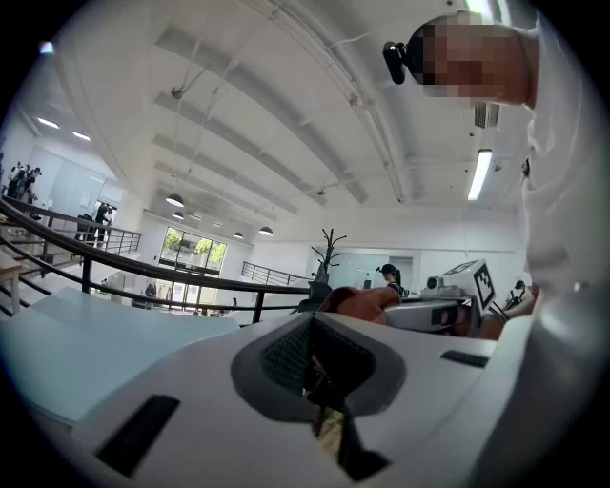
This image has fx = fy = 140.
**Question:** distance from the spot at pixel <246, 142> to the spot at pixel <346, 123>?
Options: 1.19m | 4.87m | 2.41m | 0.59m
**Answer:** 2.41m

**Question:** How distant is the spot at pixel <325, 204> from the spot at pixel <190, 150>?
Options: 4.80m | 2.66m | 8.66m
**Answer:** 4.80m

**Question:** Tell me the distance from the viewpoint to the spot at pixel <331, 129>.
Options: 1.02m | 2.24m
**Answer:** 2.24m

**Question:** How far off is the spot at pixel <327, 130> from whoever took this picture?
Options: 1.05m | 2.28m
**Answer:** 2.28m

